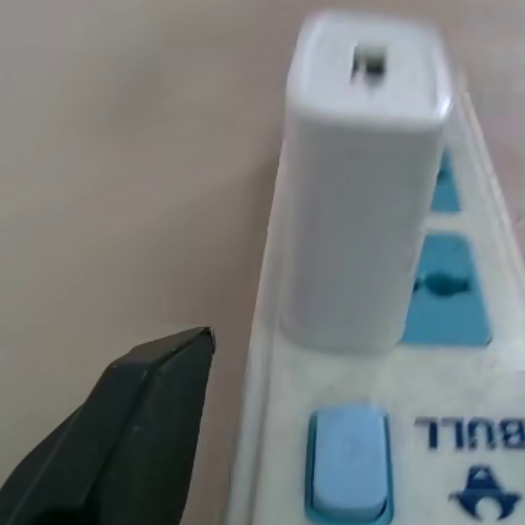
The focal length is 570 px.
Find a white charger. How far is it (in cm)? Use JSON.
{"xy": [368, 84], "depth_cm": 9.5}
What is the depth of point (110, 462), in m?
0.06
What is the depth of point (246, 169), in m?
0.20
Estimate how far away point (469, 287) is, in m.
0.12
